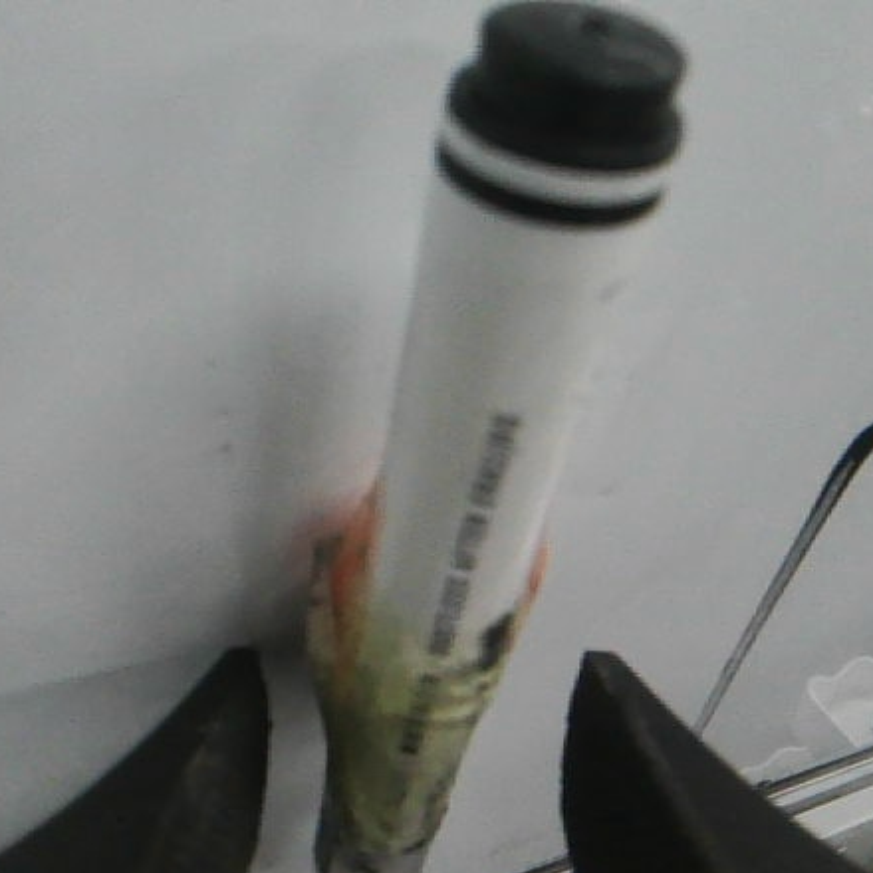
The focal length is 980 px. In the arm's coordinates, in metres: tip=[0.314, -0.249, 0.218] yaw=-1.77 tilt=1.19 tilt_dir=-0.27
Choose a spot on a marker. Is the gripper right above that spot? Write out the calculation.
Marker: at (562, 129)
Where the gripper would land: (416, 715)
Error right in the image ~ -0.006 m (as if seen from straight overhead; perspective puts the point's pixel right of the landing spot)
Error up in the image ~ -0.004 m
Image right, in the arm's axes = (cos(yaw), sin(yaw)) = (cos(-1.77), sin(-1.77)) = (-0.198, -0.980)
Image up, in the arm's axes = (-sin(yaw), cos(yaw)) = (0.980, -0.198)
Move = error right * image right + error up * image up = -0.006 * (-0.198, -0.980) + (-0.004) * (0.980, -0.198) = (-0.003, 0.007) m
New position = tip + move = (0.314, -0.249) + (-0.003, 0.007) = (0.311, -0.242) m
Length of the move = sqrt((-0.003)**2 + 0.007**2) = 0.008 m
Lined up (within 0.02 m)? 0.008 < 0.02, so yes
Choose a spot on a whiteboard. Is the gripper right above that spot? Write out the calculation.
Whiteboard: at (98, 239)
Where the gripper would land: (416, 715)
Error right in the image ~ -0.038 m
Error up in the image ~ 0.006 m
Image right, in the arm's axes = (cos(yaw), sin(yaw)) = (cos(-1.77), sin(-1.77)) = (-0.198, -0.980)
Image up, in the arm's axes = (-sin(yaw), cos(yaw)) = (0.980, -0.198)
Move = error right * image right + error up * image up = -0.038 * (-0.198, -0.980) + 0.006 * (0.980, -0.198) = (0.013, 0.036) m
New position = tip + move = (0.314, -0.249) + (0.013, 0.036) = (0.327, -0.213) m
Length of the move = sqrt(0.013**2 + 0.036**2) = 0.038 m
Lined up (within 0.02 m)? 0.038 >= 0.02, so no
